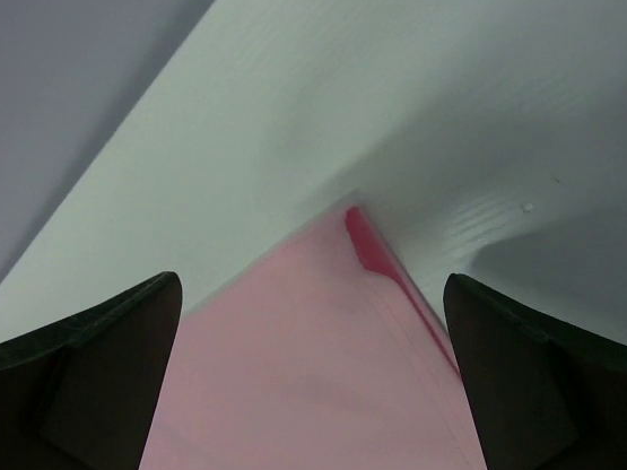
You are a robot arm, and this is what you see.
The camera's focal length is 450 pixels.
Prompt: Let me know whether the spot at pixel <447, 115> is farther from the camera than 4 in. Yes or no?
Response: Yes

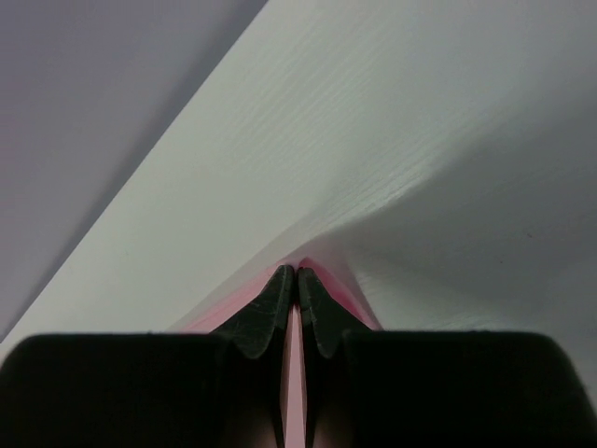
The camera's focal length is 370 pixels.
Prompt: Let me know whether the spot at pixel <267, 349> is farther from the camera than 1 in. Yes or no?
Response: Yes

